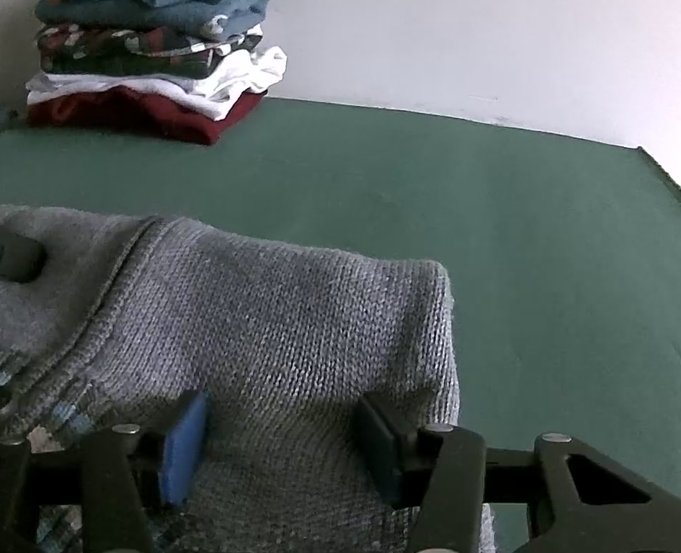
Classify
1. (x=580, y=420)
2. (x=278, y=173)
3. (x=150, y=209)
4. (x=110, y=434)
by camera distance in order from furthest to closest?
(x=278, y=173) > (x=150, y=209) > (x=580, y=420) > (x=110, y=434)

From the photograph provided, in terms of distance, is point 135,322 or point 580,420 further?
point 580,420

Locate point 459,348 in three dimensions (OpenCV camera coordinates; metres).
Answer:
(0.056, 0.034, 0.248)

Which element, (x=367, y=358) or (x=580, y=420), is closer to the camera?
(x=367, y=358)

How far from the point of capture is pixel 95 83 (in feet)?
1.562

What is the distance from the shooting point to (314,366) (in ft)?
0.457

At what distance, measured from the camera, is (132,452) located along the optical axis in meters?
0.088

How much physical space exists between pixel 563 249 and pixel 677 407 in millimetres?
155

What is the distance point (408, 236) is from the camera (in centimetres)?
34.4

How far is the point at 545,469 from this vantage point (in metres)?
0.077

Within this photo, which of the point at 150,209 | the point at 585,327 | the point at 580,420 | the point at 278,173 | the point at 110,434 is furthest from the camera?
the point at 278,173

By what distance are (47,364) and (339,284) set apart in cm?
8.2

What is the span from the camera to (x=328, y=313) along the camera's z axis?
0.147 m

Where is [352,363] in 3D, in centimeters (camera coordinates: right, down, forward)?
(0.3, 2.3, 14.0)

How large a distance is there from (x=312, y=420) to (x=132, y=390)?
46 mm

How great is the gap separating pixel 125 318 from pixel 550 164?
47.7 cm

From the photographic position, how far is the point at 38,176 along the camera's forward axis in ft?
1.325

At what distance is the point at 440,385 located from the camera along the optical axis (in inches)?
5.42

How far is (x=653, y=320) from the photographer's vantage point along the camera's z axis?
27.7cm

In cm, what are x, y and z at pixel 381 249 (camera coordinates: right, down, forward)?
(2.5, -1.6, 32.5)

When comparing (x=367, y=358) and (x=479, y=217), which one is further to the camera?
(x=479, y=217)

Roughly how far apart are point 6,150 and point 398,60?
45.7cm

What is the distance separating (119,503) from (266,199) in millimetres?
327
